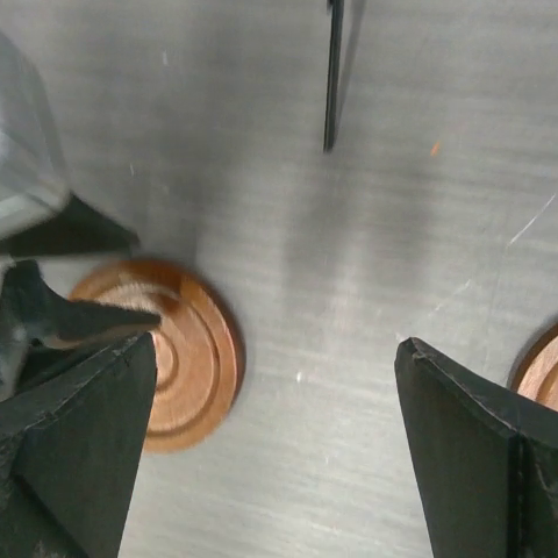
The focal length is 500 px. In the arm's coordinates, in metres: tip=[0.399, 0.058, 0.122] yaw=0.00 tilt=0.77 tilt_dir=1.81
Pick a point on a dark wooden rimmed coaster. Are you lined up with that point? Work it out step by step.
Dark wooden rimmed coaster: at (151, 285)
Going straight down, the gripper lands at: (325, 292)
Error right in the image ≈ -0.093 m
Error up in the image ≈ 0.002 m
Image right, in the arm's axes = (cos(yaw), sin(yaw)) = (cos(0.00), sin(0.00)) = (1.000, 0.000)
Image up, in the arm's axes = (-sin(yaw), cos(yaw)) = (0.000, 1.000)
Move = error right × image right + error up × image up = -0.093 × (1.000, 0.000) + 0.002 × (0.000, 1.000) = (-0.093, 0.002) m
Target = tip + move = (0.399, 0.058) + (-0.093, 0.002) = (0.306, 0.060) m
Length of the move = √((-0.093)² + 0.002²) = 0.093 m
Lined up (within 0.02 m)? 0.093 ≥ 0.02, so no
